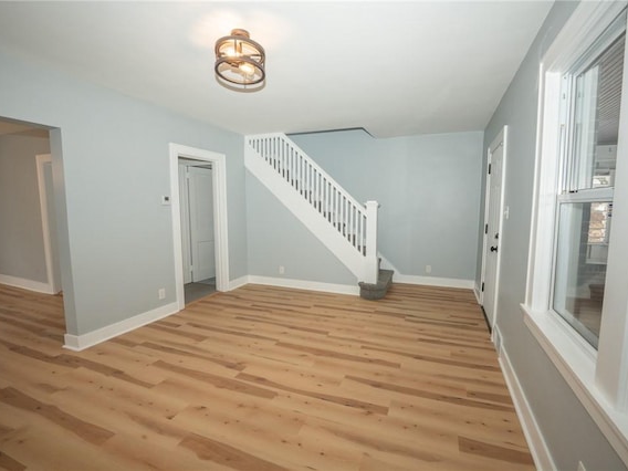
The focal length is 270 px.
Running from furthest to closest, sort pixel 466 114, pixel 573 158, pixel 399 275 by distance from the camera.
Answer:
pixel 399 275 > pixel 466 114 > pixel 573 158

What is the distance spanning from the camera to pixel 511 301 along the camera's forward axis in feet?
7.09

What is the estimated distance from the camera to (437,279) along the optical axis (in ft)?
15.2

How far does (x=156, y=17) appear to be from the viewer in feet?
5.72

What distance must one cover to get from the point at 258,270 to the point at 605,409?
4.48 m

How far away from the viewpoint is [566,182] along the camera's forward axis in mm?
1497

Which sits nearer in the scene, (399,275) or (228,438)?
(228,438)

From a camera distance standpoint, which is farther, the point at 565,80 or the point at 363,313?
the point at 363,313

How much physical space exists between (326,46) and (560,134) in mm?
1639

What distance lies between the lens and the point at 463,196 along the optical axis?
438 cm

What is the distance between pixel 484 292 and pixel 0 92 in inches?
204

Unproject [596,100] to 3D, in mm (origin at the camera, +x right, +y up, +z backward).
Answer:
(1405, 672, -1284)

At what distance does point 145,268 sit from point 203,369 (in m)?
1.58

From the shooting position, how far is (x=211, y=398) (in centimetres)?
200

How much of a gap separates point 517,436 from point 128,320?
3628 millimetres

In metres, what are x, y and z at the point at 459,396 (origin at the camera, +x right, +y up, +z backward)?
(1.06, -1.17, -1.92)

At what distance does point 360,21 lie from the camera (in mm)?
1722

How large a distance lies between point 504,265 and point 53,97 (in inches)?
169

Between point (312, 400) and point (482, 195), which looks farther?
point (482, 195)

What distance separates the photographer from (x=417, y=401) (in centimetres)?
188

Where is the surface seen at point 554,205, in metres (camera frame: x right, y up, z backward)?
(1.43, 0.18, -1.55)

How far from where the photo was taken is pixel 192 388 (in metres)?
2.11

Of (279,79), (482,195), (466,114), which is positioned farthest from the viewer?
(482,195)
